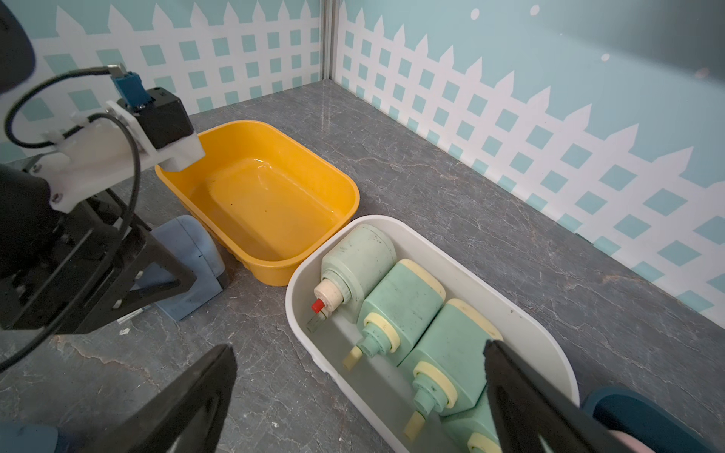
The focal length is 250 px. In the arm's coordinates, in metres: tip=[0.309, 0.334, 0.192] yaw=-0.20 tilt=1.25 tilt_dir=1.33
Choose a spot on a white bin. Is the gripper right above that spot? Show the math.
White bin: at (376, 387)
Spot straight below the gripper: (331, 434)
Error right in the picture: about 0.040 m
Error up in the picture: about 0.034 m
Picture right, in the arm's axes = (cos(yaw), sin(yaw)) = (cos(-0.20), sin(-0.20)) = (0.980, -0.199)
Picture up, in the arm's axes = (-sin(yaw), cos(yaw)) = (0.199, 0.980)
Move = error right * picture right + error up * picture up = 0.040 * (0.980, -0.199) + 0.034 * (0.199, 0.980) = (0.046, 0.025) m
Target = tip + move = (0.309, 0.334) + (0.046, 0.025) = (0.355, 0.359) m
Length of the move = sqrt(0.046^2 + 0.025^2) = 0.052 m
Lined up (within 0.02 m)? 0.052 >= 0.02, so no
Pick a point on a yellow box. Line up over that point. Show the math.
Yellow box: at (268, 197)
Spot straight below the gripper: (331, 434)
Error right in the picture: about -0.117 m
Error up in the picture: about 0.258 m
Picture right, in the arm's axes = (cos(yaw), sin(yaw)) = (cos(-0.20), sin(-0.20)) = (0.980, -0.199)
Picture up, in the arm's axes = (-sin(yaw), cos(yaw)) = (0.199, 0.980)
Move = error right * picture right + error up * picture up = -0.117 * (0.980, -0.199) + 0.258 * (0.199, 0.980) = (-0.063, 0.276) m
Target = tip + move = (0.309, 0.334) + (-0.063, 0.276) = (0.246, 0.610) m
Length of the move = sqrt((-0.063)^2 + 0.276^2) = 0.283 m
Lined up before the move (within 0.02 m)? 0.283 >= 0.02, so no
